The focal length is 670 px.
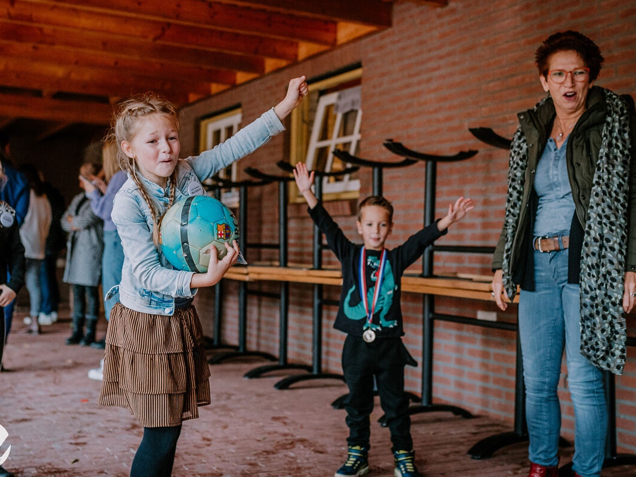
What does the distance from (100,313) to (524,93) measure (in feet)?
22.4

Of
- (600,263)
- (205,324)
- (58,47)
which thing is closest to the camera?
(600,263)

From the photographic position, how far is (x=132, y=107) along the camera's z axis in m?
1.85

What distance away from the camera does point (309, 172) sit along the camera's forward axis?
3.60 meters

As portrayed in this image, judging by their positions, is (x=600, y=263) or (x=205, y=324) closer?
(x=600, y=263)

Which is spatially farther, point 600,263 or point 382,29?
point 382,29

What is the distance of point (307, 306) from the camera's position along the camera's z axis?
5.55 m

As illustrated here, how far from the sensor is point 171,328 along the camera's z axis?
1.85m

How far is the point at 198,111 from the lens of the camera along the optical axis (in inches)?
293

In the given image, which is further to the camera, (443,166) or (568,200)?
(443,166)

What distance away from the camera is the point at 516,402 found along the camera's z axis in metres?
3.38

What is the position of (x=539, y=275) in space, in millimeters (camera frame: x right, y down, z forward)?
(803, 133, 2432)

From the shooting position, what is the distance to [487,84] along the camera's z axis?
3960 mm

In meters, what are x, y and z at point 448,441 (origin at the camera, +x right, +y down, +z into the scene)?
(0.66, 1.02, 3.36)

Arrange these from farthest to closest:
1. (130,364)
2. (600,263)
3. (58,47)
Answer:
(58,47) → (600,263) → (130,364)

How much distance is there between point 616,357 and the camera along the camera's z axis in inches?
87.9

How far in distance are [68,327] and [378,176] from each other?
4.94m

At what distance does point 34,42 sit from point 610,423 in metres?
4.94

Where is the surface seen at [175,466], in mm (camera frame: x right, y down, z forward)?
(-613, 981, 2867)

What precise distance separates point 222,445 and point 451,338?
1721 millimetres

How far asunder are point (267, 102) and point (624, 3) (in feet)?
11.3

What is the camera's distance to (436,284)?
346 cm

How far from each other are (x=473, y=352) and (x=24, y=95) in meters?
6.73
